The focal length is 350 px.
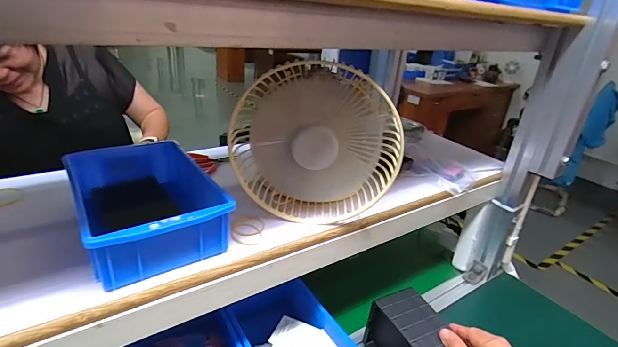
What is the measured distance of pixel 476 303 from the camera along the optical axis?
676mm

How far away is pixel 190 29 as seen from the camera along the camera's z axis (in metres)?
0.255

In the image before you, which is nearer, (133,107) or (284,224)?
(284,224)

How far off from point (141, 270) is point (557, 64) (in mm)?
638

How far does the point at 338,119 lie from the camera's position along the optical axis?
421 millimetres

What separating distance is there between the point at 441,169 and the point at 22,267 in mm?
616

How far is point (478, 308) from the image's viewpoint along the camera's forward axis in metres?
0.670

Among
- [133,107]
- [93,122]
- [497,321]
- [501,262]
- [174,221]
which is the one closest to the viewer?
[174,221]

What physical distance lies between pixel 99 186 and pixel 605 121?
8.643 feet

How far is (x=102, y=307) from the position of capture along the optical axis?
306mm

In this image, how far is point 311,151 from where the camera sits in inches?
16.20

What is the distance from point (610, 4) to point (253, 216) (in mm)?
563

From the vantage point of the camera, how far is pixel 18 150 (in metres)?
0.790

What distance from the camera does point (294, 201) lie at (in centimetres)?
47.1

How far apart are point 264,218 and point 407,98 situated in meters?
2.135

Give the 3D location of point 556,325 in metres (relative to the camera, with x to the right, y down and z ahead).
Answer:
(0.440, 0.271, 0.627)

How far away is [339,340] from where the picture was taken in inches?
19.74

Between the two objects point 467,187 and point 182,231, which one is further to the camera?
point 467,187

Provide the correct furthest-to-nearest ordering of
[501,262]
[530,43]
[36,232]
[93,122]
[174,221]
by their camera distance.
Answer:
[93,122]
[501,262]
[530,43]
[36,232]
[174,221]

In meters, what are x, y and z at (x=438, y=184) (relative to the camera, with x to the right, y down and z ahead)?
(0.207, 0.017, 0.562)

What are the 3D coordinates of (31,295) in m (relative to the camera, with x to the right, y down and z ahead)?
(-0.333, 0.146, 0.423)

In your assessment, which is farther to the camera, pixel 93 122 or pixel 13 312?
pixel 93 122

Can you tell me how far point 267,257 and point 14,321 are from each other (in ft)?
0.921
